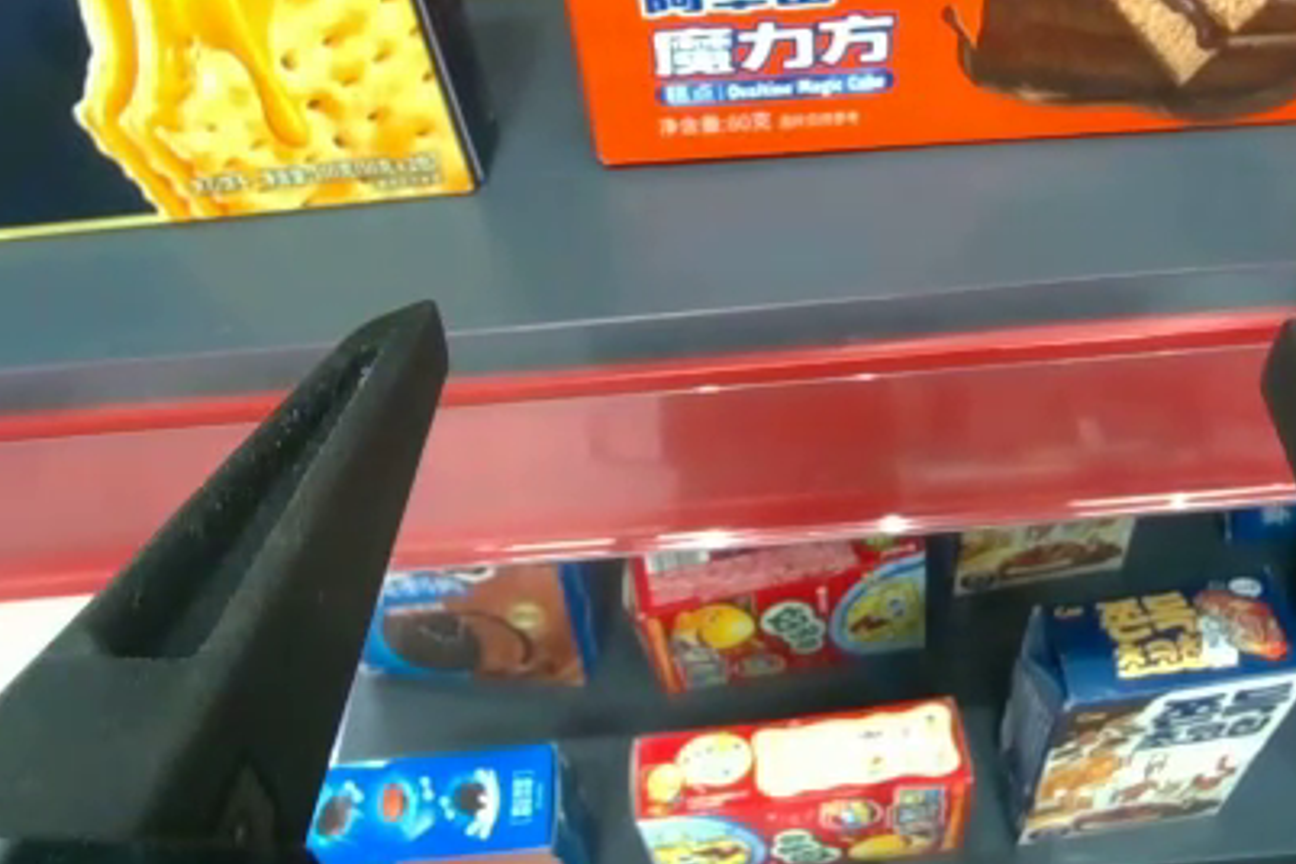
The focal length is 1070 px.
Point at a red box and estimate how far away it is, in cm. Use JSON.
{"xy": [823, 788], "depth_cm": 43.9}
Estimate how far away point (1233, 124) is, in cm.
22.9
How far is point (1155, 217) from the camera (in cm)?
21.1
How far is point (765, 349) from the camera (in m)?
0.198
